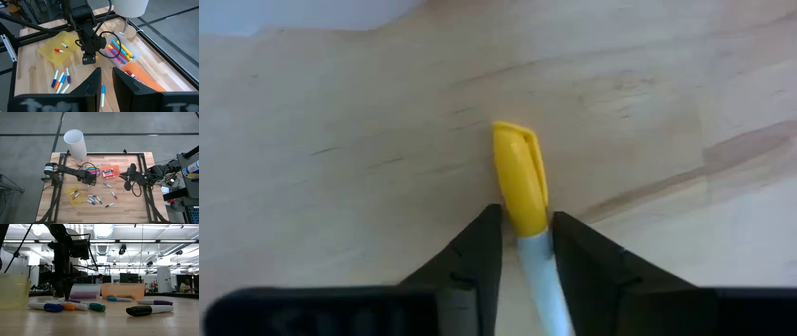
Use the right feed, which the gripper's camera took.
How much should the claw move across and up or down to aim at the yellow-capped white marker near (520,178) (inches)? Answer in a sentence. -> Aiming the tool tip at the yellow-capped white marker near (520,178) without moving forward requires 0.2 inches left and 0.9 inches up.
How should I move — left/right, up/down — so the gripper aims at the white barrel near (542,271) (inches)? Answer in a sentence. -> Relative to where the gripper currently aims, the white barrel near (542,271) lies 0.2 inches right and 0.4 inches down.
